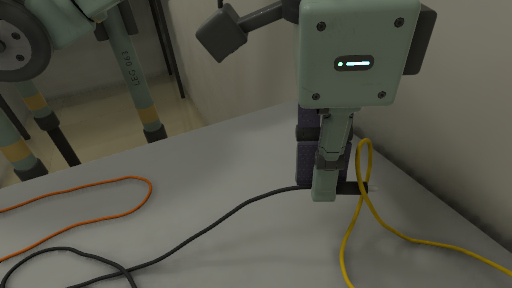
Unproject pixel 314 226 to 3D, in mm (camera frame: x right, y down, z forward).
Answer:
(65, 92, 311)

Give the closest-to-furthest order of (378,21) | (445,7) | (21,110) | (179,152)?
(378,21) < (445,7) < (179,152) < (21,110)

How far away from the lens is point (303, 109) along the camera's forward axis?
0.728 feet

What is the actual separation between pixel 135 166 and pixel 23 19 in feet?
0.772

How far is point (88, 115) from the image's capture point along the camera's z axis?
2.115m

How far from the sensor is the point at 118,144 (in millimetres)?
1792

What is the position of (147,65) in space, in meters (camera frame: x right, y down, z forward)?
(-0.989, -0.716, 2.530)

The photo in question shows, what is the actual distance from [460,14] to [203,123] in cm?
174.6

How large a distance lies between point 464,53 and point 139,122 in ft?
6.577

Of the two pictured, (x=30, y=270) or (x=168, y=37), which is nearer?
(x=30, y=270)

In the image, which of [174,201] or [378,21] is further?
[174,201]

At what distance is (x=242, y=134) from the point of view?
45.7 cm

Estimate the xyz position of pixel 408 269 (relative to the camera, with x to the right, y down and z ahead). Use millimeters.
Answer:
(146, 120, 266)

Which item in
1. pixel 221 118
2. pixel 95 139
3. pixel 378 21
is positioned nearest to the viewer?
pixel 378 21

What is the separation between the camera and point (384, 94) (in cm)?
14.5

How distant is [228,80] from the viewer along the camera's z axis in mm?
1064

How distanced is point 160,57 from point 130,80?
6.975 feet

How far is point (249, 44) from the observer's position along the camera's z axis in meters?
0.760

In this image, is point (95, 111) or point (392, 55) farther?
point (95, 111)

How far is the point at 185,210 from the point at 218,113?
111.8 cm

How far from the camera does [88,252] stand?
30.4cm

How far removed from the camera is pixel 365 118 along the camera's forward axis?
16.82 inches

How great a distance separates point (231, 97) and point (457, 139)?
2.876 ft
